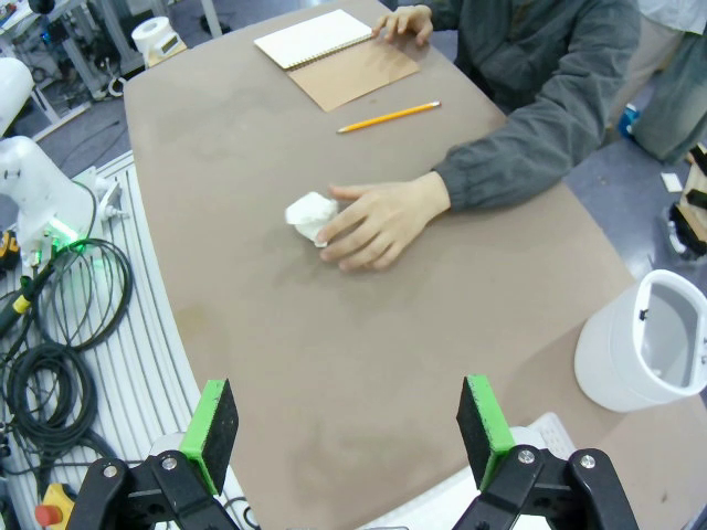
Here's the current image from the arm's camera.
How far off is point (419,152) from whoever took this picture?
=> 578mm
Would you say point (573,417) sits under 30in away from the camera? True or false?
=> True
